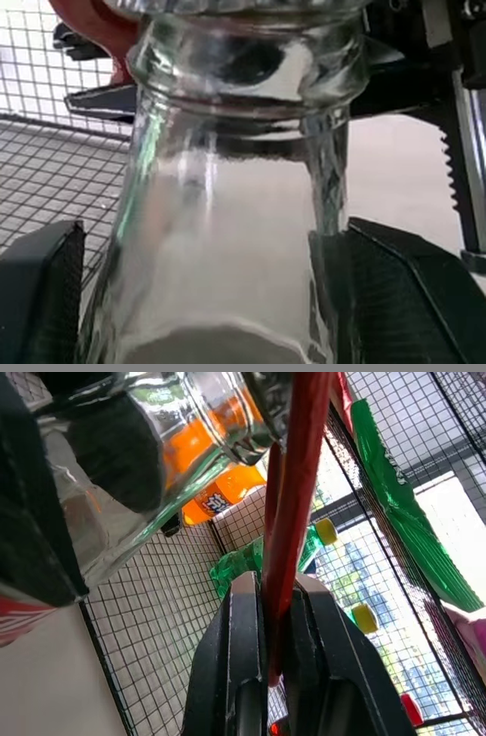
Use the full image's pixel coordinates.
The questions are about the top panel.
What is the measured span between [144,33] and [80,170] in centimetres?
29.0

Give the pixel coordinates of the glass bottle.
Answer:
(224, 330)

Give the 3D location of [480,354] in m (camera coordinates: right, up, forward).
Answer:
(0.025, -0.019, 0.066)

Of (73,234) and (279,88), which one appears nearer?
(279,88)

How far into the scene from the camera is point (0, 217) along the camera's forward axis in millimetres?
308

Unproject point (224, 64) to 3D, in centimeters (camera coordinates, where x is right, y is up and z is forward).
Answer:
(-0.2, 1.4, 7.2)

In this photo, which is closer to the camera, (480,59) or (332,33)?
(332,33)

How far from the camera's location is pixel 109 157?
1.215 feet

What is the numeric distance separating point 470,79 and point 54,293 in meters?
0.091

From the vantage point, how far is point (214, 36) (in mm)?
70

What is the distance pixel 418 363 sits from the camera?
2.96 inches

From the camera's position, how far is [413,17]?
0.440 feet

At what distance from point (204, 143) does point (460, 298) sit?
37mm

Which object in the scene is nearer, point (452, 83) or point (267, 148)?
point (267, 148)

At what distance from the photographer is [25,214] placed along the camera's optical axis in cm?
31.1

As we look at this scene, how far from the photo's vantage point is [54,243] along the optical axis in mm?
87

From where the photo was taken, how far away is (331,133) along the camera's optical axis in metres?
0.080

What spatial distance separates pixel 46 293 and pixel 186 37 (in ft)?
0.125
